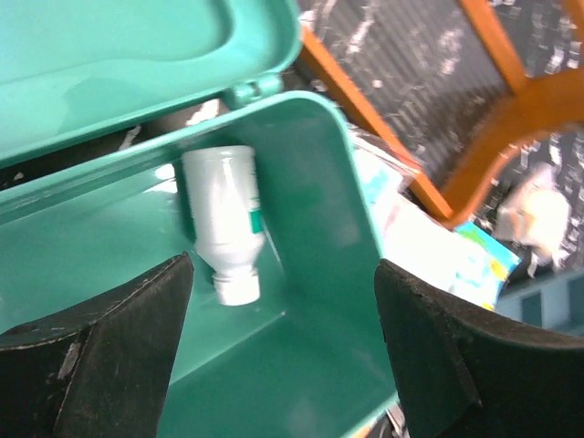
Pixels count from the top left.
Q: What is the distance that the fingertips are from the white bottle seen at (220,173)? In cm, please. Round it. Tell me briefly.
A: Right now, the white bottle seen at (220,173) is 8 cm from the gripper tips.
